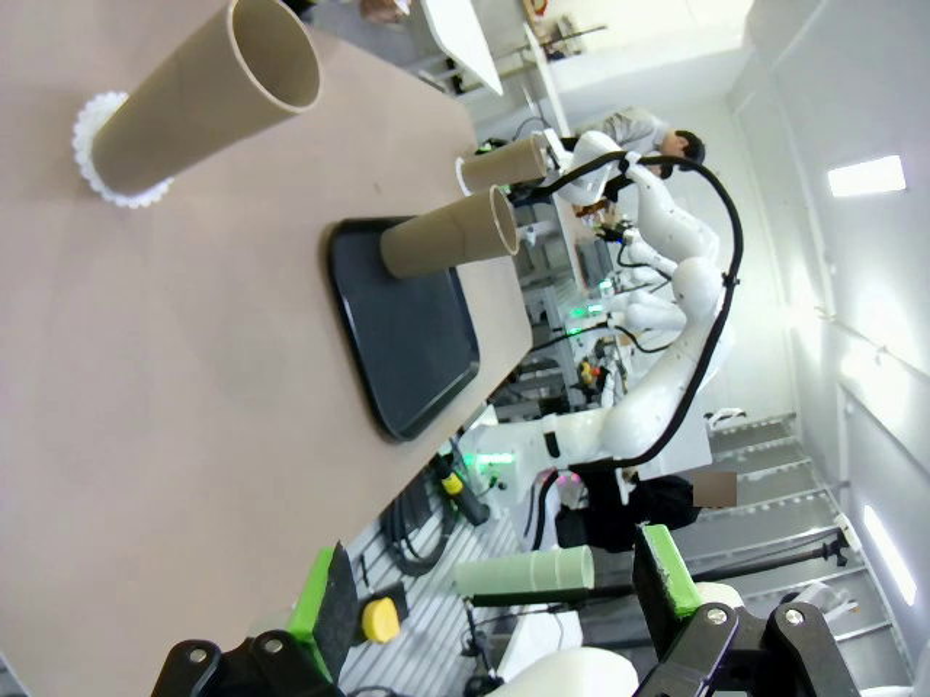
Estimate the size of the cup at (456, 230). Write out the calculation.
Physical size ≈ 17.0 cm
Endpoints: (381, 248), (513, 218)
Apparent size = √((513 - 381)² + (248 - 218)²) = 135 px
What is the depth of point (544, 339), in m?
2.760
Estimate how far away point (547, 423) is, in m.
1.106
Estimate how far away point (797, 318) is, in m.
4.248
